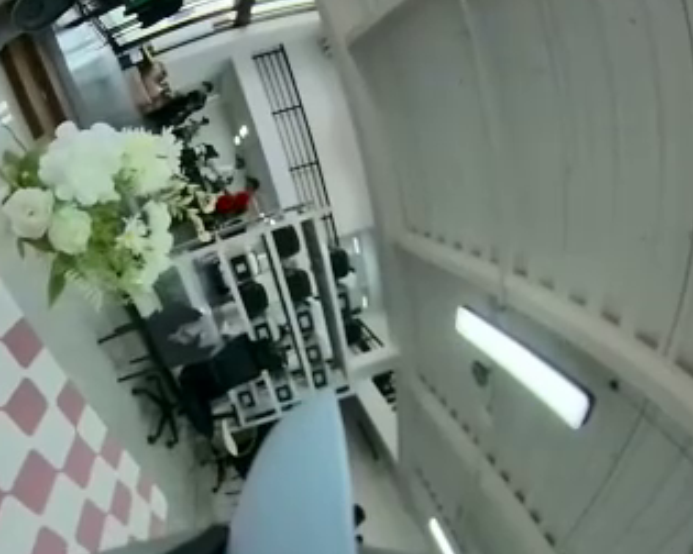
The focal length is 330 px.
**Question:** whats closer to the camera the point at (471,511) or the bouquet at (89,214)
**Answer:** bouquet at (89,214)

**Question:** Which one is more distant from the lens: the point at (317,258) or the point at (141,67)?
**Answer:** point at (141,67)

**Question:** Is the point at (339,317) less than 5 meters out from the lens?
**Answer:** yes

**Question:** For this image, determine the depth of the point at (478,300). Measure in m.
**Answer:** 2.91

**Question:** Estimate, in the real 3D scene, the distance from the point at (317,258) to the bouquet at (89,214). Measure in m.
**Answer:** 2.81

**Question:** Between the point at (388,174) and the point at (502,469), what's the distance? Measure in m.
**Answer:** 3.06

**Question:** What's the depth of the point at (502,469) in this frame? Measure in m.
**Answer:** 2.95

